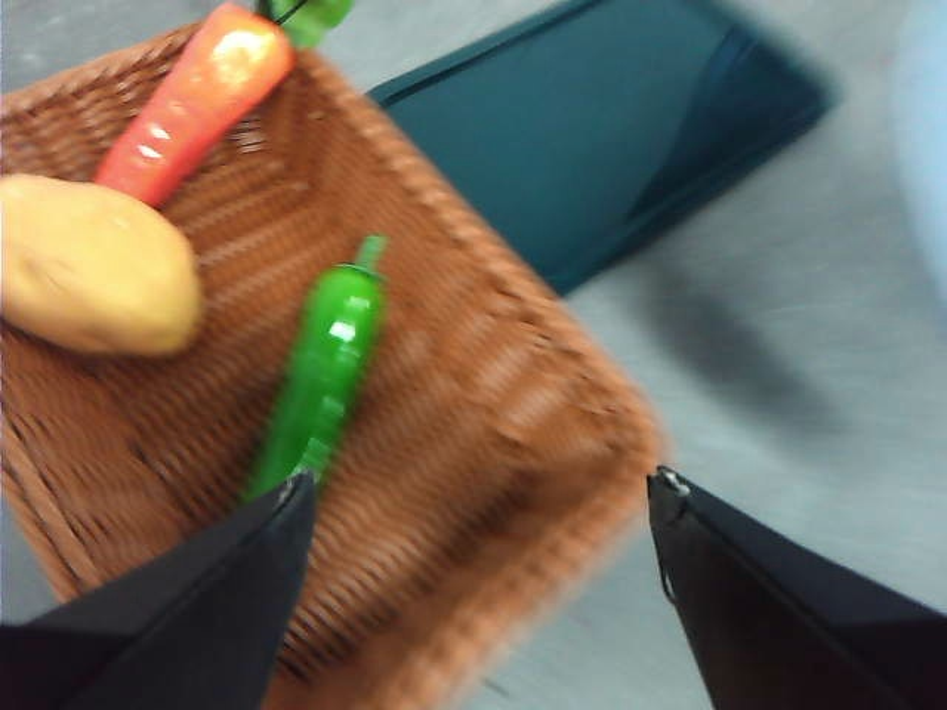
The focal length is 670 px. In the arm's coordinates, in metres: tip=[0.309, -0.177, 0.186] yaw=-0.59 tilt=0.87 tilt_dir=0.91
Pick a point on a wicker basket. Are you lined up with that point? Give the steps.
Wicker basket: pixel (489, 369)
Spot straight below the gripper: (463, 610)
Gap right in the image: about 0.011 m
Gap up in the image: about 0.105 m
Image right, in the arm's axes = (cos(yaw), sin(yaw)) = (cos(-0.59), sin(-0.59)) = (0.831, -0.556)
Image up, in the arm's axes = (-sin(yaw), cos(yaw)) = (0.556, 0.831)
Move = gap right * image right + gap up * image up = 0.011 * (0.831, -0.556) + 0.105 * (0.556, 0.831) = (0.068, 0.081) m
Target = tip + move = (0.309, -0.177) + (0.068, 0.081) = (0.377, -0.096) m
Length of the move = sqrt(0.068^2 + 0.081^2) = 0.106 m
Lined up (within 0.02 m)? 0.106 >= 0.02, so no
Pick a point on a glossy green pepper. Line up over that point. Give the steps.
Glossy green pepper: pixel (318, 379)
Spot straight below the gripper: (463, 610)
Gap right in the image: about -0.059 m
Gap up in the image: about 0.092 m
Image right, in the arm's axes = (cos(yaw), sin(yaw)) = (cos(-0.59), sin(-0.59)) = (0.831, -0.556)
Image up, in the arm's axes = (-sin(yaw), cos(yaw)) = (0.556, 0.831)
Move = gap right * image right + gap up * image up = -0.059 * (0.831, -0.556) + 0.092 * (0.556, 0.831) = (0.002, 0.109) m
Target = tip + move = (0.309, -0.177) + (0.002, 0.109) = (0.311, -0.068) m
Length of the move = sqrt(0.002^2 + 0.109^2) = 0.109 m
Already lined up (within 0.02 m)? 0.109 >= 0.02, so no
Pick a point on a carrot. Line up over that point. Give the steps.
Carrot: pixel (194, 96)
Spot straight below the gripper: (463, 610)
Gap right in the image: about -0.125 m
Gap up in the image: about 0.219 m
Image right, in the arm's axes = (cos(yaw), sin(yaw)) = (cos(-0.59), sin(-0.59)) = (0.831, -0.556)
Image up, in the arm's axes = (-sin(yaw), cos(yaw)) = (0.556, 0.831)
Move = gap right * image right + gap up * image up = -0.125 * (0.831, -0.556) + 0.219 * (0.556, 0.831) = (0.018, 0.251) m
Target = tip + move = (0.309, -0.177) + (0.018, 0.251) = (0.327, 0.074) m
Length of the move = sqrt(0.018^2 + 0.251^2) = 0.252 m
Already lined up (within 0.02 m)? 0.252 >= 0.02, so no
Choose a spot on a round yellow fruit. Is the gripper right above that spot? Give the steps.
Round yellow fruit: pixel (91, 280)
Spot straight below the gripper: (463, 610)
Gap right in the image: about -0.144 m
Gap up in the image: about 0.119 m
Image right, in the arm's axes = (cos(yaw), sin(yaw)) = (cos(-0.59), sin(-0.59)) = (0.831, -0.556)
Image up, in the arm's axes = (-sin(yaw), cos(yaw)) = (0.556, 0.831)
Move = gap right * image right + gap up * image up = -0.144 * (0.831, -0.556) + 0.119 * (0.556, 0.831) = (-0.053, 0.179) m
Target = tip + move = (0.309, -0.177) + (-0.053, 0.179) = (0.256, 0.002) m
Length of the move = sqrt((-0.053)^2 + 0.179^2) = 0.187 m
Lined up (within 0.02 m)? 0.187 >= 0.02, so no
